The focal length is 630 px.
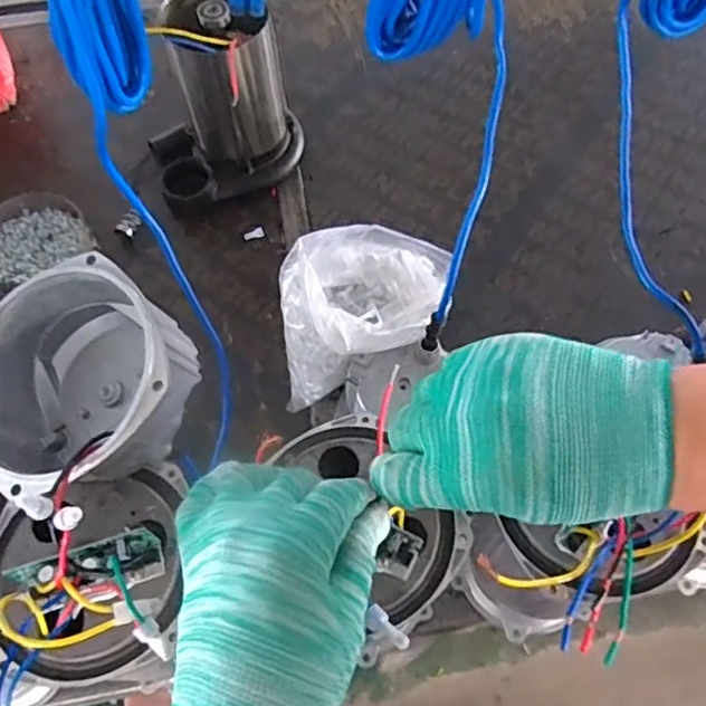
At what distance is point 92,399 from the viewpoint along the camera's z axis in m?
0.44

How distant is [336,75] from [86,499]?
772mm

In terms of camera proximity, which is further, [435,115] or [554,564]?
[435,115]

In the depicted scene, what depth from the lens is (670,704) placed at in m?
1.29

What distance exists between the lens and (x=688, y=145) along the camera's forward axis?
0.88 m

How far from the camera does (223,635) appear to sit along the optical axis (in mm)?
266

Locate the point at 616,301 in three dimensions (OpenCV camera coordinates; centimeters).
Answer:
(31.2, -6.2, 74.2)

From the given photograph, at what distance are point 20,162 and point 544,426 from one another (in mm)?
888

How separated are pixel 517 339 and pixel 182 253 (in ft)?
1.95

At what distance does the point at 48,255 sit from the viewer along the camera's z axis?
787 millimetres

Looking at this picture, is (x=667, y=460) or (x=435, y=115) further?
(x=435, y=115)

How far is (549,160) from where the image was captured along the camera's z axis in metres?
0.87

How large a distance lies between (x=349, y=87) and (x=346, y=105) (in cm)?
4.1

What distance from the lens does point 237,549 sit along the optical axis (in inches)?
11.11

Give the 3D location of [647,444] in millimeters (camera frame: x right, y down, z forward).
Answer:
(125, 39, 265)

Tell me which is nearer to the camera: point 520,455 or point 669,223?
point 520,455

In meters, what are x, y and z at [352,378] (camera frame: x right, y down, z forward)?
(-0.001, 0.026, 0.639)

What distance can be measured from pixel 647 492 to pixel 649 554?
13.6cm

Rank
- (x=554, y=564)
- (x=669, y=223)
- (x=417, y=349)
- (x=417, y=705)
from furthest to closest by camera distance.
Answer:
1. (x=417, y=705)
2. (x=669, y=223)
3. (x=417, y=349)
4. (x=554, y=564)

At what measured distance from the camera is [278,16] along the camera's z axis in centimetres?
103.2

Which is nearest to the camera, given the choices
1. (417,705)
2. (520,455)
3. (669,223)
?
(520,455)

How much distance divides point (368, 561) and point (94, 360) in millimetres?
251

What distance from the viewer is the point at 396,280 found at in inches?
26.58
